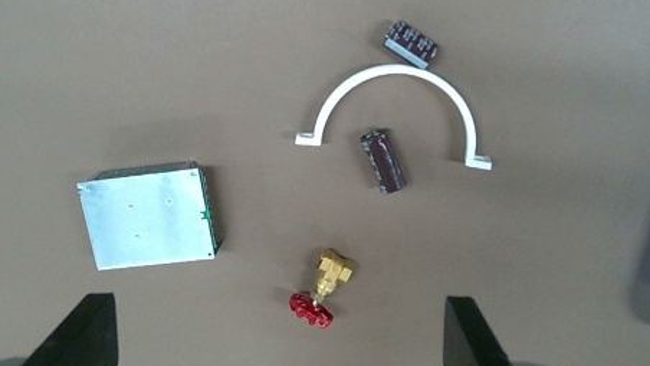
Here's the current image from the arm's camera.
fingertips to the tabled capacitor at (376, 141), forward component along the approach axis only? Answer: 0.391 metres.
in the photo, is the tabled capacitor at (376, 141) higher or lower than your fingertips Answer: Higher.
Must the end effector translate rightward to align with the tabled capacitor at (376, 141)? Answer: Yes.
